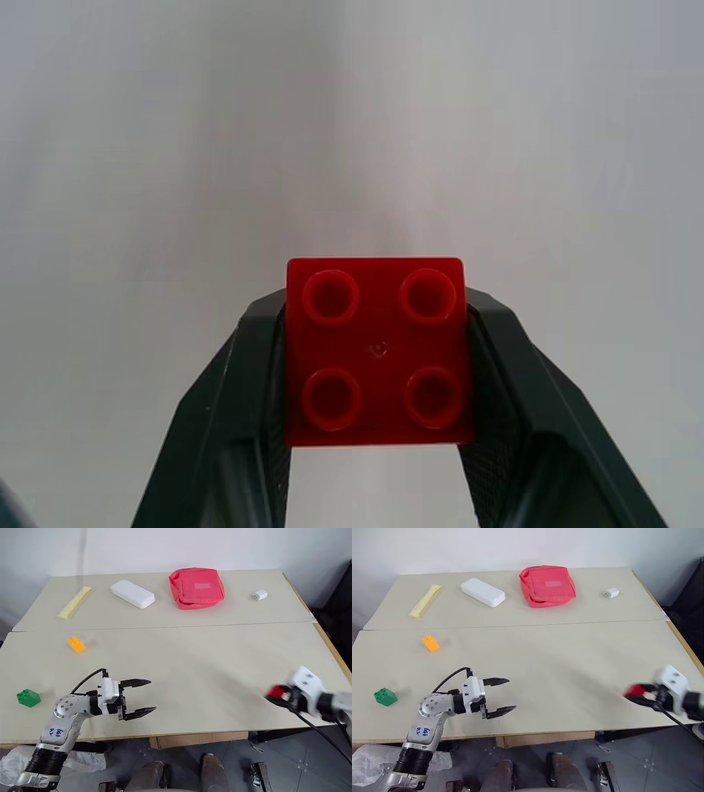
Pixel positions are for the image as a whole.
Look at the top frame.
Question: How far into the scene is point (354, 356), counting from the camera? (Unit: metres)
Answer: 0.073 m

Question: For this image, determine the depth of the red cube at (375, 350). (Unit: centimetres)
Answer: 7.4 cm

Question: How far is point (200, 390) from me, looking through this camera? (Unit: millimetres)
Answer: 62 mm

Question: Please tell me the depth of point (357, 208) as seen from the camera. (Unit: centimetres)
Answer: 15.2 cm

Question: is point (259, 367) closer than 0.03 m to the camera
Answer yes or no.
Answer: no

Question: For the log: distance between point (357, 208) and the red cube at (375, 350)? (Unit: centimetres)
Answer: 8.5 cm

